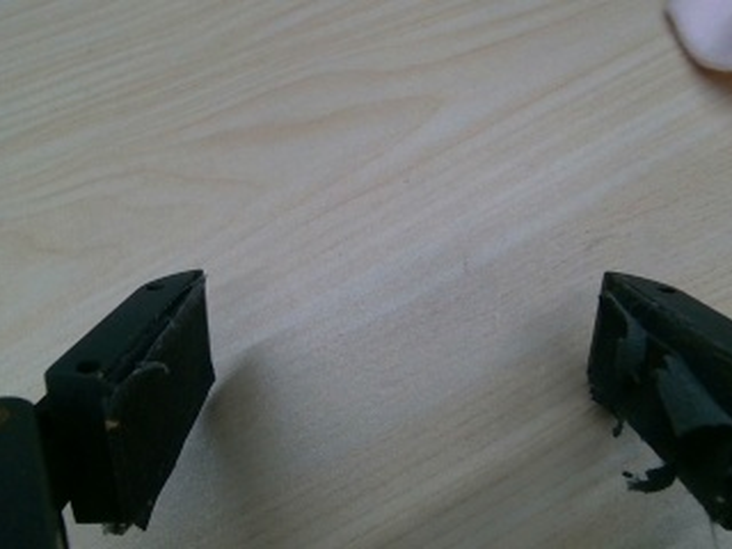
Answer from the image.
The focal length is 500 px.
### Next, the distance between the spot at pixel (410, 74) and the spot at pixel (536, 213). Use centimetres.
5.8

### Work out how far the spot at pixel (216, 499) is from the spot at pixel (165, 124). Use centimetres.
10.3

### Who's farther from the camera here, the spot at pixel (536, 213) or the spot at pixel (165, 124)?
spot at pixel (165, 124)

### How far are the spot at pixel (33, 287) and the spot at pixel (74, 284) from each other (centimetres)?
1.1

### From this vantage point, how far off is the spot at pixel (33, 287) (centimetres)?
11.8

